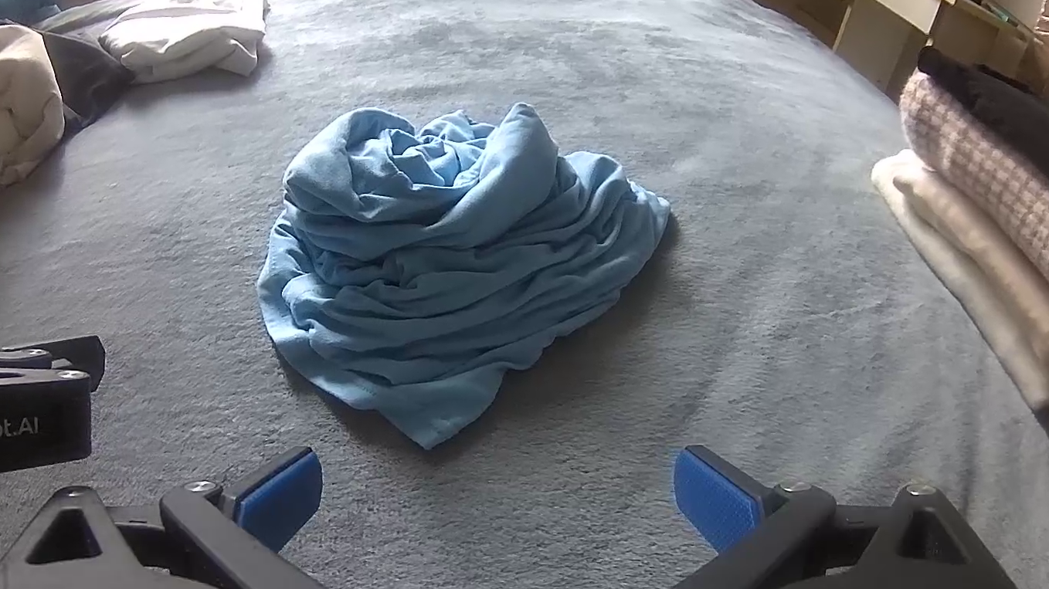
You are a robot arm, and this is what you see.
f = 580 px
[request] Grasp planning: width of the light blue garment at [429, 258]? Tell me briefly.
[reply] About 6.8 in across.
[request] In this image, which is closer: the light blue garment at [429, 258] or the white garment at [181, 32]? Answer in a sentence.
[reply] That's the light blue garment.
